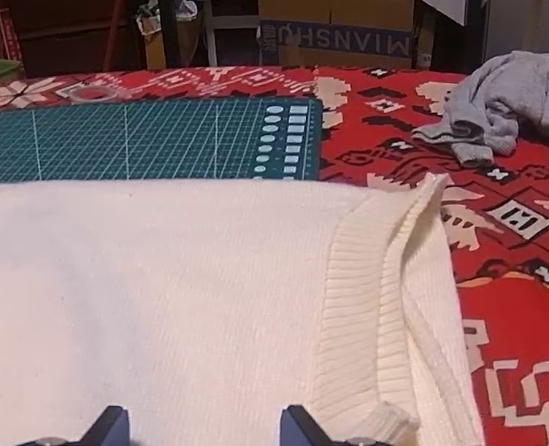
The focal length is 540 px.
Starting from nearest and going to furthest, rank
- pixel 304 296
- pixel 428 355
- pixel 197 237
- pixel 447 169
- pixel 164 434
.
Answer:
1. pixel 164 434
2. pixel 428 355
3. pixel 304 296
4. pixel 197 237
5. pixel 447 169

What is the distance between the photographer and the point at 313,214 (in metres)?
0.263

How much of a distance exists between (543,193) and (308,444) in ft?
0.928

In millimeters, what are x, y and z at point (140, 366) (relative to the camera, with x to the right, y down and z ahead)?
(-50, 53, 192)

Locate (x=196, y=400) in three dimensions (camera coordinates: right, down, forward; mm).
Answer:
(-27, 61, 179)

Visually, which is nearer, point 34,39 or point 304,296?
point 304,296

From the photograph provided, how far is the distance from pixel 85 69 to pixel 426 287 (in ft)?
5.866

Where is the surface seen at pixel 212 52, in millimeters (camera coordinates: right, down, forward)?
(-215, -635, 1941)

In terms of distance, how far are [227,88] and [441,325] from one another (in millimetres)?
336

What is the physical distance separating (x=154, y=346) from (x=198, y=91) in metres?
0.334

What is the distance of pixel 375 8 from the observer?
4.821 ft

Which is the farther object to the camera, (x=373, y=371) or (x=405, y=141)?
(x=405, y=141)

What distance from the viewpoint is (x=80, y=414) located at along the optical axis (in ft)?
0.569

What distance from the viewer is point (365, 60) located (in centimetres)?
156.3

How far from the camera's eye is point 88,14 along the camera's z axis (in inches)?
65.80

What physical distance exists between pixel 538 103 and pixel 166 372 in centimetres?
34.1

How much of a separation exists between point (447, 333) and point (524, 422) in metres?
0.050

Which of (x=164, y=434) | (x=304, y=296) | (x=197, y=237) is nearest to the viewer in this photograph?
(x=164, y=434)

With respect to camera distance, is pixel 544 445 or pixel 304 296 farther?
pixel 304 296

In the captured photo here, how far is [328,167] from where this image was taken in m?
0.351

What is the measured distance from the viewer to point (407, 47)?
1511 mm

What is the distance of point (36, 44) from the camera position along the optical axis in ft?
5.764

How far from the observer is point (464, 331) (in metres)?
0.224
